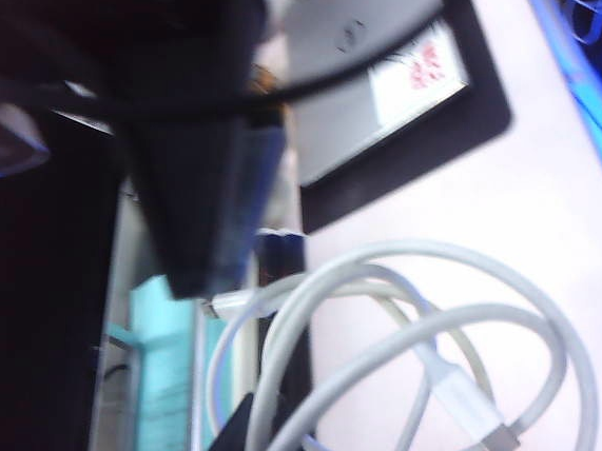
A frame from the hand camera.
(1) Check: the spot at (533, 226) nearer than 200 mm to camera?
Solution: No
(2) How far is the spot at (237, 151) from where the picture was taken in millimeters? A rough figure will do.
Solution: 132
(3) Is the spot at (377, 178) nearer to the point the photo was taken from than the spot at (517, 249)?
Solution: No
(4) Can you tell if the spot at (526, 353) is more than 200 mm away from the camera?
Solution: Yes
